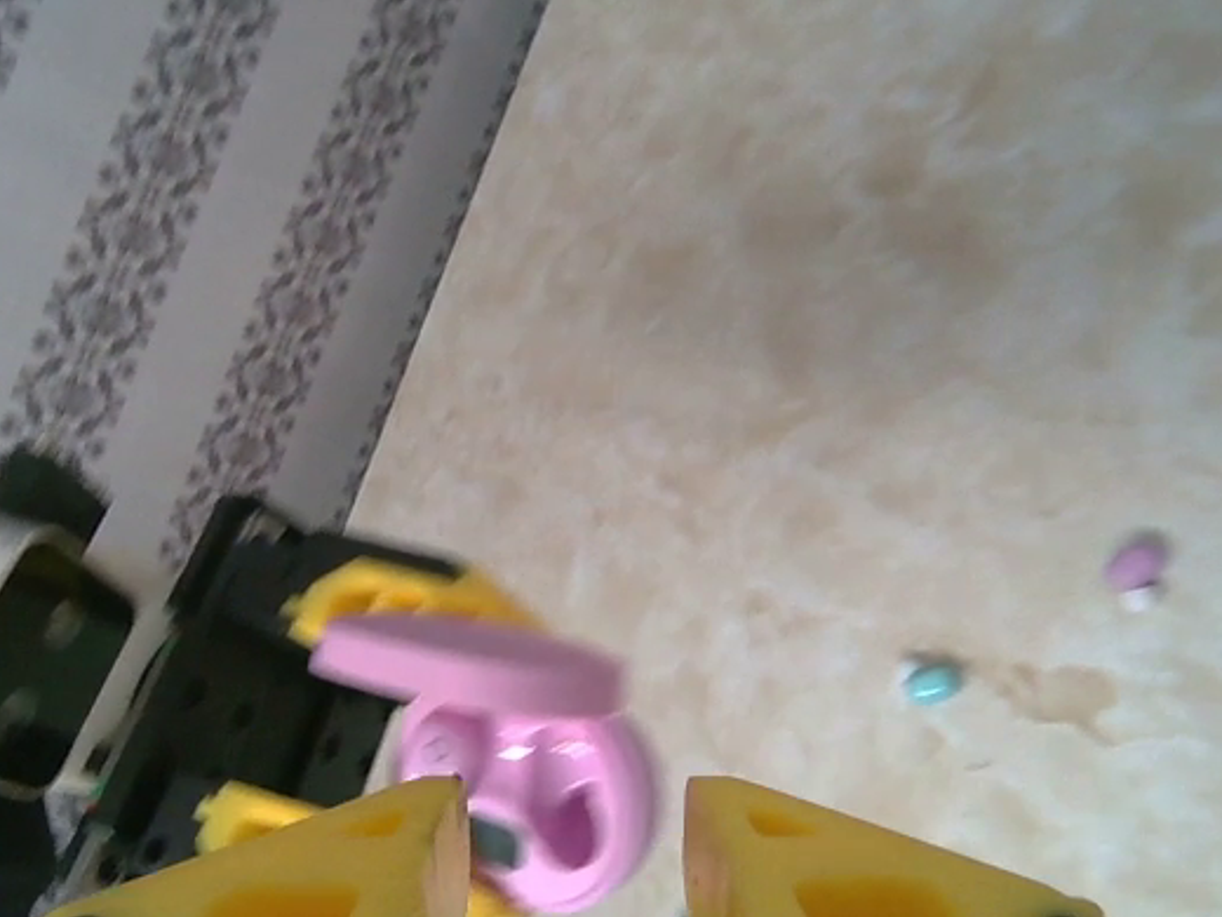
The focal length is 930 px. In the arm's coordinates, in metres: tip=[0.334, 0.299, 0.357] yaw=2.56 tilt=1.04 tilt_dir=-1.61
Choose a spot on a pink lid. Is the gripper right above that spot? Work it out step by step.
Pink lid: pixel (473, 666)
Going straight down, the gripper lands at: (1184, 829)
Error right in the picture ≈ -0.043 m
Error up in the picture ≈ 0.025 m
Picture right, in the arm's axes = (cos(yaw), sin(yaw)) = (cos(2.56), sin(2.56)) = (-0.836, 0.549)
Picture up, in the arm's axes = (-sin(yaw), cos(yaw)) = (-0.549, -0.836)
Move = error right × picture right + error up × picture up = -0.043 × (-0.836, 0.549) + 0.025 × (-0.549, -0.836) = (0.022, -0.045) m
Goal = tip + move = (0.334, 0.299) + (0.022, -0.045) = (0.356, 0.254) m
Distance to move = √(0.022² + (-0.045)²) = 0.050 m
Lined up (within 0.02 m)? 0.050 ≥ 0.02, so no
